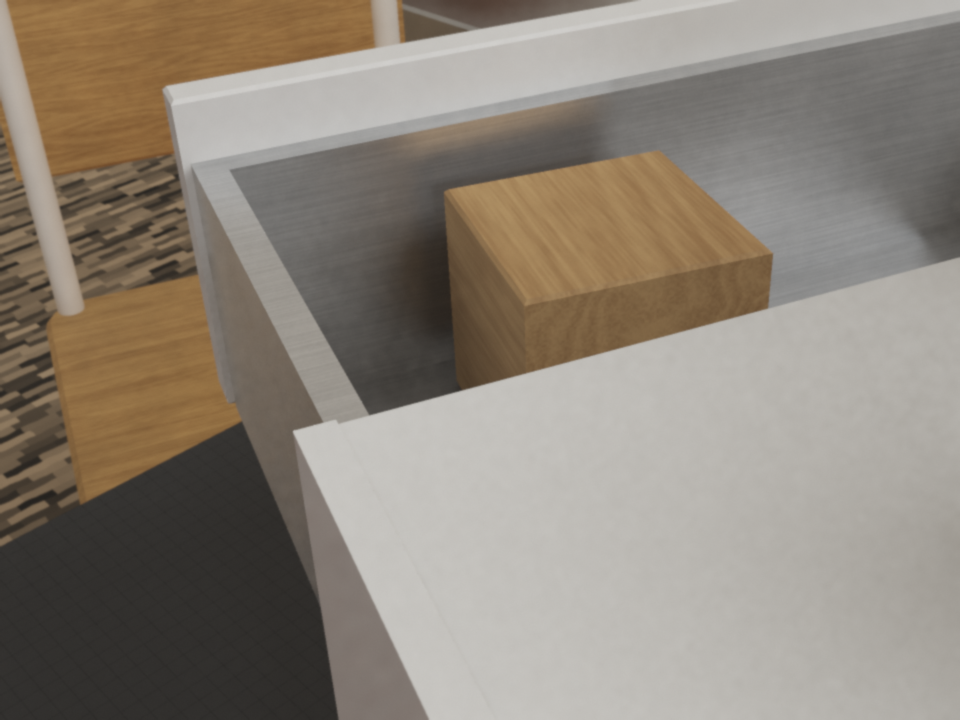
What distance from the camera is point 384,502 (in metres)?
0.17

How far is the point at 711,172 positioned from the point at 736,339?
18.6 centimetres

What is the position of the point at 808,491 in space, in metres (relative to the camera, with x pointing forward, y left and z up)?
(0.163, -0.042, -0.017)

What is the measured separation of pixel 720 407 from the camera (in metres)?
0.18

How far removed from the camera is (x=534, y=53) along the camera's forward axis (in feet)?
1.11

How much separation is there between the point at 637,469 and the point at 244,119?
184mm

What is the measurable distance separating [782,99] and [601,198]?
8.4 centimetres

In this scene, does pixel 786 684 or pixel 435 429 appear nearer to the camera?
pixel 786 684

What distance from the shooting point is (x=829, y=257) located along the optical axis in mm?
405

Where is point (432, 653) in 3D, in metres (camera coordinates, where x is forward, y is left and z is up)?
(0.142, 0.005, -0.033)

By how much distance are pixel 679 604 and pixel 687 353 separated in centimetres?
5.3

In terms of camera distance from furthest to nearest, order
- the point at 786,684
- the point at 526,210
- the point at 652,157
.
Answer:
the point at 652,157 → the point at 526,210 → the point at 786,684

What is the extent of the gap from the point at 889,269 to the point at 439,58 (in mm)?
164

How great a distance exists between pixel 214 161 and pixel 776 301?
17.4 centimetres

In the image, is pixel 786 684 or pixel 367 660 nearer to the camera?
pixel 786 684

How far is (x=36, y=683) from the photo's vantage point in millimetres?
551

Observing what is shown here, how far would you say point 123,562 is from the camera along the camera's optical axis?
0.61 m

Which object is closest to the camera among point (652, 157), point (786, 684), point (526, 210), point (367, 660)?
point (786, 684)

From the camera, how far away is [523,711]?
5.33 inches

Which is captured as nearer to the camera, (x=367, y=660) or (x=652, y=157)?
(x=367, y=660)

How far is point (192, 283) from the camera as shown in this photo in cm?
140.7

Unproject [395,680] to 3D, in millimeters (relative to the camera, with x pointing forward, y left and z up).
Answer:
(149, 10, -38)

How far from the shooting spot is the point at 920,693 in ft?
0.44
